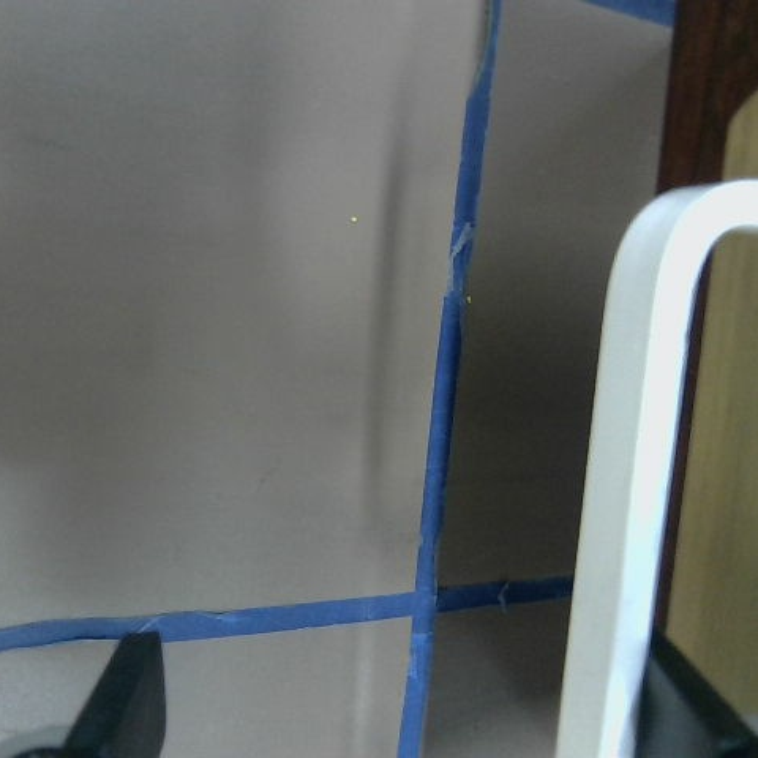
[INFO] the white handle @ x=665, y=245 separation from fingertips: 3.9in.
